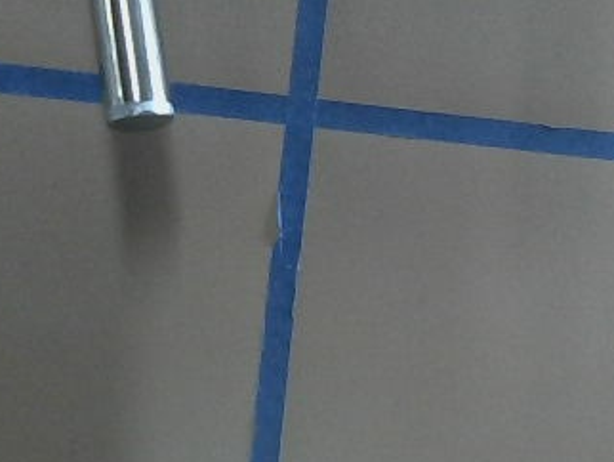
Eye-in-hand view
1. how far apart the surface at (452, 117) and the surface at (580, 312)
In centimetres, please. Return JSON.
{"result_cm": 8.2}
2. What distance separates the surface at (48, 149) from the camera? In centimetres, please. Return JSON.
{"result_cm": 29.7}
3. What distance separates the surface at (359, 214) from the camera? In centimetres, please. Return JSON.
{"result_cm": 30.1}
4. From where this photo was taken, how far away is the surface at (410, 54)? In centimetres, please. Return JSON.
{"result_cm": 30.2}
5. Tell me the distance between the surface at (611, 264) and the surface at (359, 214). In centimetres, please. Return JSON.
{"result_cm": 9.1}
